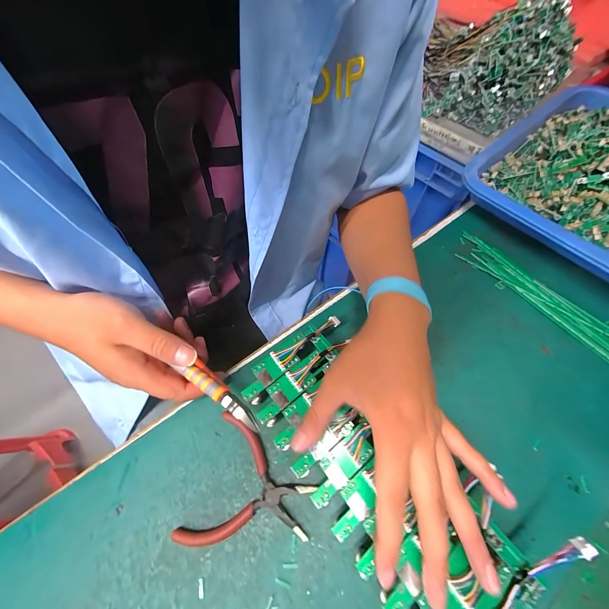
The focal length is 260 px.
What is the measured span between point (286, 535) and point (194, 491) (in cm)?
9.2

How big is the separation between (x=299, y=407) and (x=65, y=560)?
0.23 m

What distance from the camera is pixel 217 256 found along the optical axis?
0.26 m

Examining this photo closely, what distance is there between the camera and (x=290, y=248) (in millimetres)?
304

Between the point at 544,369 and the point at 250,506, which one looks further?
the point at 544,369

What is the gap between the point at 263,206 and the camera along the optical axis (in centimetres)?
22.5

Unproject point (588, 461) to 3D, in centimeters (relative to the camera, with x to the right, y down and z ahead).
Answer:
(26.5, 14.6, 24.6)

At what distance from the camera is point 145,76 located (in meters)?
0.15

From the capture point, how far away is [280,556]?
22.2 cm

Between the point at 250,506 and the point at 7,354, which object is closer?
the point at 250,506

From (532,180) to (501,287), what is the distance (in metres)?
0.16

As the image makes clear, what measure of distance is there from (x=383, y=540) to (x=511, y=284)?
325mm

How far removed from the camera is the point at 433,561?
170 mm

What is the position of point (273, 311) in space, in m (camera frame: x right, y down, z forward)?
(-0.045, 0.010, 0.386)

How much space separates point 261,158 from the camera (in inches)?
7.87

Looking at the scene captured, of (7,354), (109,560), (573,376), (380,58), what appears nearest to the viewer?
(380,58)

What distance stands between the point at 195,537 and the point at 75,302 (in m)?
0.22

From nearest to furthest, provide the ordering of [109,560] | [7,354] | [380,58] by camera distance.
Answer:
[380,58], [109,560], [7,354]

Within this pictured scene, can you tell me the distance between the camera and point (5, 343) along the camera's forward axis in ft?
3.88

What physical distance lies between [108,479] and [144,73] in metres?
0.33

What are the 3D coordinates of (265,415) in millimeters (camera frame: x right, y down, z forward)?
(-35, 100, 238)

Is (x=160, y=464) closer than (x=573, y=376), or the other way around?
(x=160, y=464)

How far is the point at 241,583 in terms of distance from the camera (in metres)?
0.21
